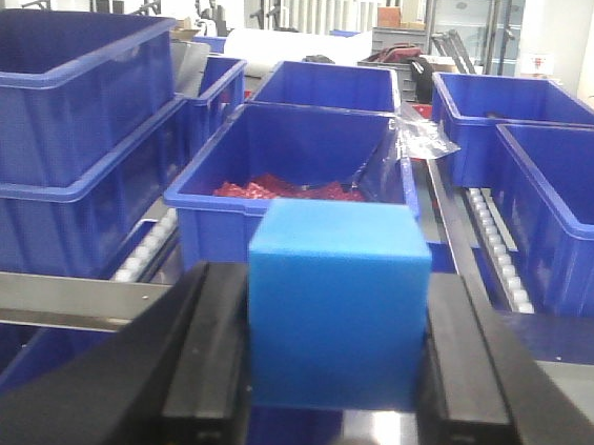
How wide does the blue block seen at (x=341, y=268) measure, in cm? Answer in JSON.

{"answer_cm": 3.2}

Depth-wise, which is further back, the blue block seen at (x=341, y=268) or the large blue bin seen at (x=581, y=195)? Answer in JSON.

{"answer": "large blue bin"}

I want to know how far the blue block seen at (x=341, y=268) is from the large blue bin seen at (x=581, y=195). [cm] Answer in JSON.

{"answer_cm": 116.1}

